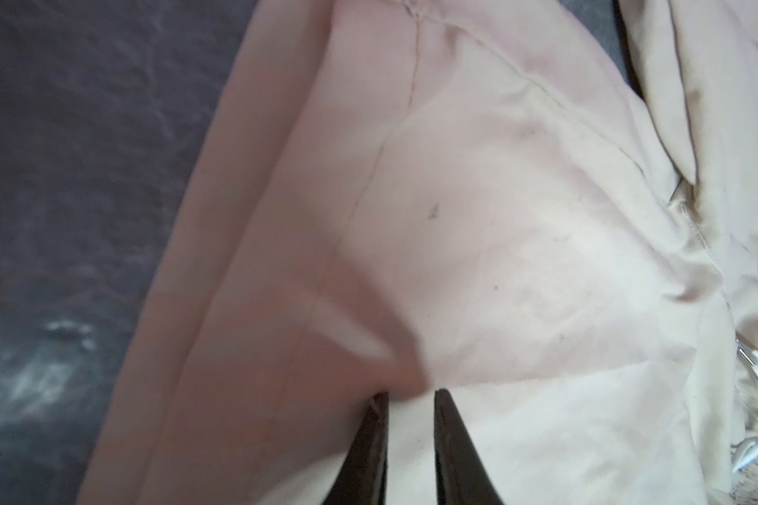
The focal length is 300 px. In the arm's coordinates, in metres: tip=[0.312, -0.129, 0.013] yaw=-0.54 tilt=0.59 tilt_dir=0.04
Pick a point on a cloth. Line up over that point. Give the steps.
Cloth: at (451, 217)
Spot straight below the gripper: (402, 401)
Offset right in the picture ≈ 0.017 m
Offset up in the picture ≈ 0.056 m
Picture right, in the arm's axes = (cos(yaw), sin(yaw)) = (cos(-0.54), sin(-0.54)) = (0.858, -0.514)
Picture up, in the arm's axes = (-sin(yaw), cos(yaw)) = (0.514, 0.858)
Move = offset right × picture right + offset up × picture up = 0.017 × (0.858, -0.514) + 0.056 × (0.514, 0.858) = (0.043, 0.039) m
New position = tip + move = (0.312, -0.129) + (0.043, 0.039) = (0.355, -0.090) m
Distance to move = √(0.043² + 0.039²) = 0.058 m
Lined up before the move (within 0.02 m)? 0.058 ≥ 0.02, so no
